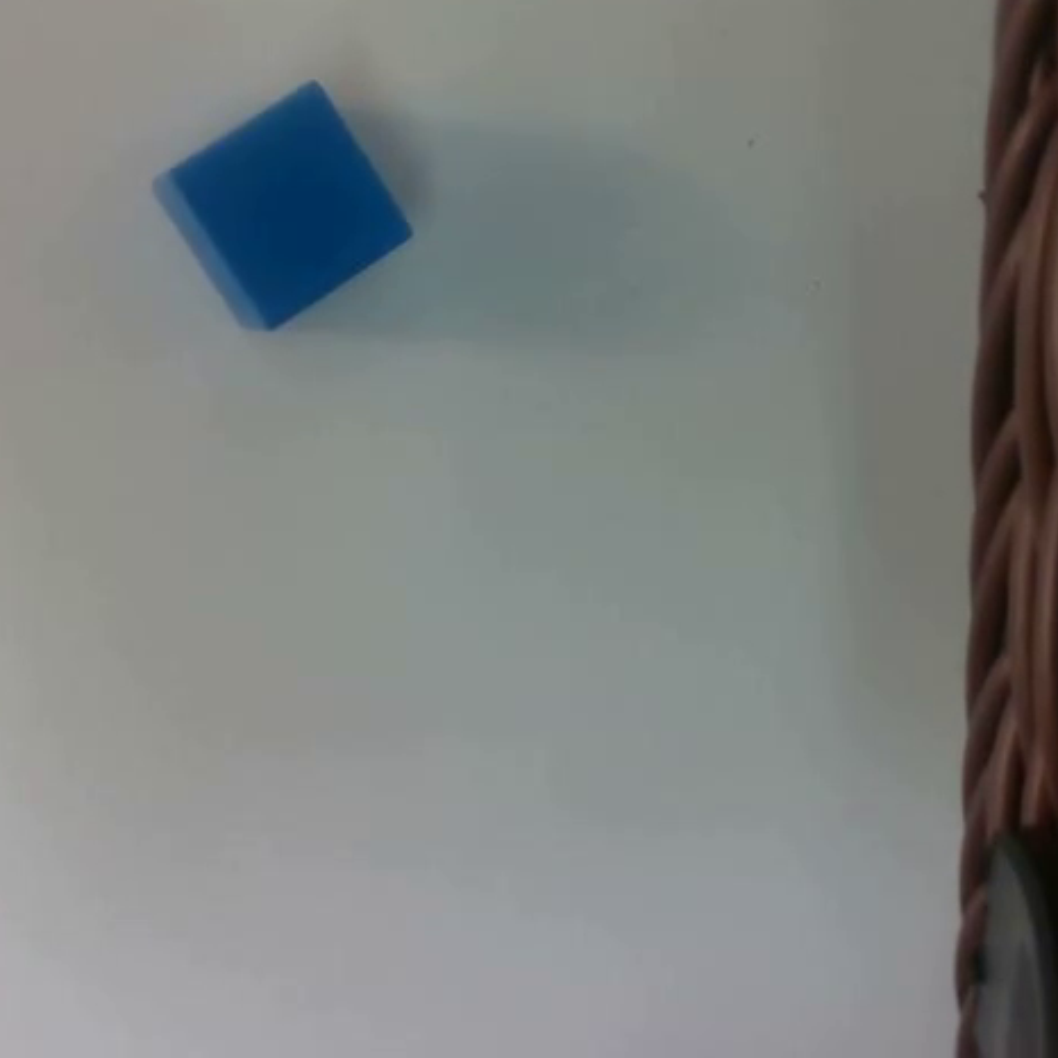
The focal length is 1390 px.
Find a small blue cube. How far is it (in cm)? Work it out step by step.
Location: (282, 207)
Endpoints: (201, 263), (366, 154)
Size in the image = √((366 - 201)² + (263 - 154)²) = 198 px
Real size ≈ 3.5 cm
Depth = focal length · real size / size in the image = 1390 · 3.5 / 198 = 24.6 cm
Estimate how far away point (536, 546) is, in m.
0.287
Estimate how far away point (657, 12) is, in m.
0.284
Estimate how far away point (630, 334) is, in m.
0.290
